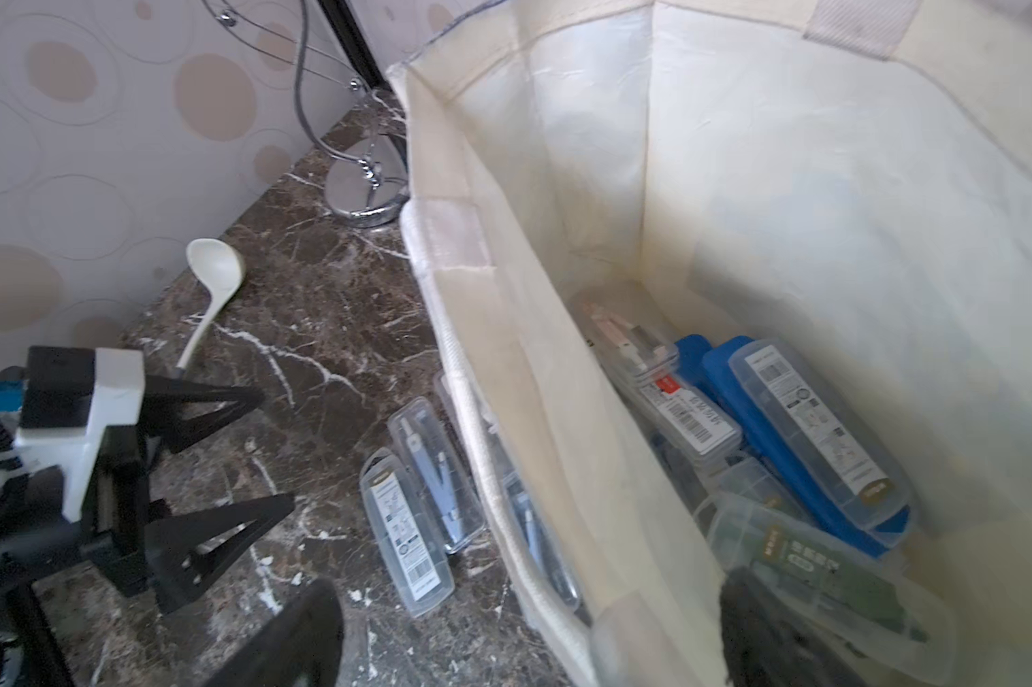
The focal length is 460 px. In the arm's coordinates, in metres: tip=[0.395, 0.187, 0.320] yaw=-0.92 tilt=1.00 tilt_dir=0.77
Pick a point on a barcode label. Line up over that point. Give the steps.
Barcode label: pixel (387, 492)
Spot straight below the gripper: (601, 615)
Offset right in the image ~ -0.182 m
Offset up in the image ~ 0.087 m
Image right, in the arm's axes = (cos(yaw), sin(yaw)) = (cos(-0.92), sin(-0.92)) = (0.606, -0.796)
Image up, in the arm's axes = (-sin(yaw), cos(yaw)) = (0.796, 0.606)
Move = offset right * image right + offset up * image up = -0.182 * (0.606, -0.796) + 0.087 * (0.796, 0.606) = (-0.041, 0.198) m
New position = tip + move = (0.395, 0.187) + (-0.041, 0.198) = (0.354, 0.385) m
Distance to move = sqrt((-0.041)**2 + 0.198**2) = 0.202 m
Lined up already (within 0.02 m)? 0.202 >= 0.02, so no
